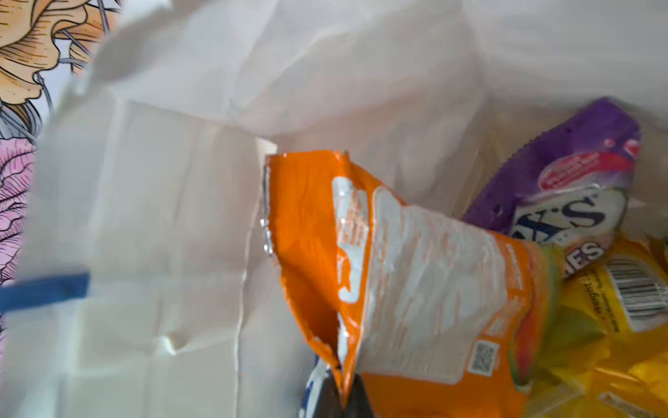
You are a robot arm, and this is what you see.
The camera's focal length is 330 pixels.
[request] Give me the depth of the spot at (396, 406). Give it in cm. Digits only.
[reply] 9.6
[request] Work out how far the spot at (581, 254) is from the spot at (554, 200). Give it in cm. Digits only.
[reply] 3.0
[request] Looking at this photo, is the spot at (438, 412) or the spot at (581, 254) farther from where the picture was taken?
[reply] spot at (581, 254)
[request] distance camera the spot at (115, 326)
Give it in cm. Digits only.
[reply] 7.8
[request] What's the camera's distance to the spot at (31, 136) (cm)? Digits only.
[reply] 38.3
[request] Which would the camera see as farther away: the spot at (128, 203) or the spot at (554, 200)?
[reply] spot at (554, 200)
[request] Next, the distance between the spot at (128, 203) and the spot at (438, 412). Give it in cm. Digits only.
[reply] 10.3
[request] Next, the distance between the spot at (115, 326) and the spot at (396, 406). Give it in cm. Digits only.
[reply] 7.8
